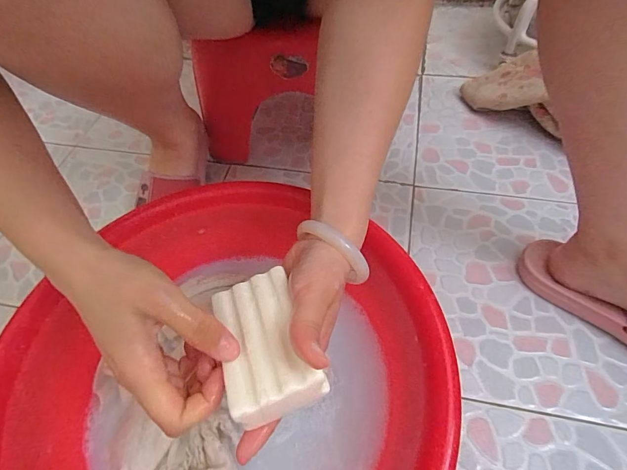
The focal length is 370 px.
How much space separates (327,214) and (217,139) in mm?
358

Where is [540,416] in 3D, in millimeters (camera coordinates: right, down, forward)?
(234, 187, 386)

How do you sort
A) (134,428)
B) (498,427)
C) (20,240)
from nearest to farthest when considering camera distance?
(20,240)
(134,428)
(498,427)

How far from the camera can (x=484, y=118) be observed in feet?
2.099

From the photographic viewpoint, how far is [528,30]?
62.8 cm

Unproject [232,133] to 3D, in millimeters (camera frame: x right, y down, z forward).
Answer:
(-125, -157, 577)

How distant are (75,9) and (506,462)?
0.489m

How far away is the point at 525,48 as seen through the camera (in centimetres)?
66.1

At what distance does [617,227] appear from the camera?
36.6 centimetres

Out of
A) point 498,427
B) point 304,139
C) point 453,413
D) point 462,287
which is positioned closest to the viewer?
point 453,413

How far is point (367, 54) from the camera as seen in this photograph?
283 millimetres

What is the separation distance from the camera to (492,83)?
63.1 centimetres

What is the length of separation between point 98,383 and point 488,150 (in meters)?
0.618

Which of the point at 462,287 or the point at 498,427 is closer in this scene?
the point at 498,427

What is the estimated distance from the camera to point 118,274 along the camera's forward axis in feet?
0.744

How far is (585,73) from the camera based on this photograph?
28.6 centimetres

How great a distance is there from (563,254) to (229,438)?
409 mm

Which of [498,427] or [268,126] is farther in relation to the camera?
[268,126]

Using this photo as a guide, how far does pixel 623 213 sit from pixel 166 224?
0.453 m

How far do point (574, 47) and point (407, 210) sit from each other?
0.291 metres

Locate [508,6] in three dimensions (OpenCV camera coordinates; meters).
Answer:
(0.390, -0.458, 0.750)

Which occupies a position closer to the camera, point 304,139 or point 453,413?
point 453,413

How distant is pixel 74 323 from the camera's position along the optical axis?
36.3 centimetres
